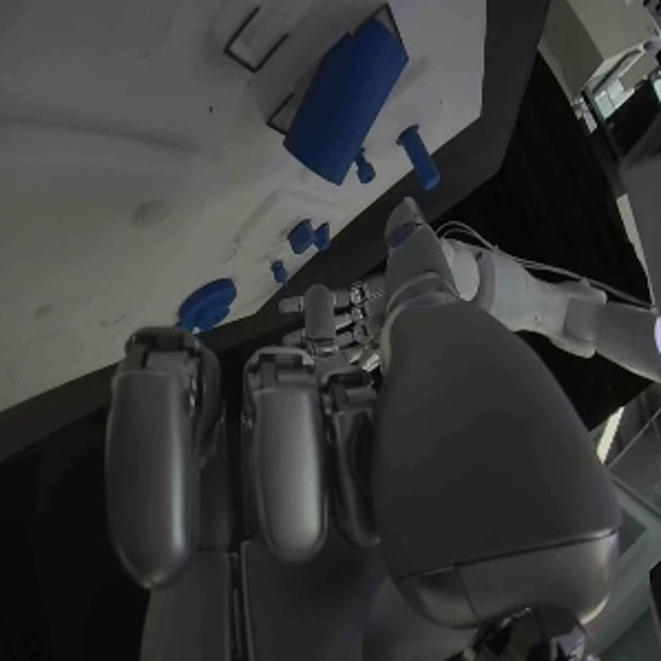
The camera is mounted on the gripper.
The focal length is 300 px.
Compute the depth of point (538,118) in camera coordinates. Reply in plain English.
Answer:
Its depth is about 91.4 centimeters.
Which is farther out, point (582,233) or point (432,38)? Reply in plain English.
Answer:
My answer is point (582,233).
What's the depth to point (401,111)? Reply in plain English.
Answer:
Estimated at 19.0 centimeters.
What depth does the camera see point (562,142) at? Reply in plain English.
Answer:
It's roughly 88.7 centimeters from the lens.
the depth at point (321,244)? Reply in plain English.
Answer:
It's 29.8 centimeters away.
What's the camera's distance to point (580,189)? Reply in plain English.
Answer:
I'd say 88.7 centimeters.
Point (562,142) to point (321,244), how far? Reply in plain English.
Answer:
Close to 125.8 centimeters.
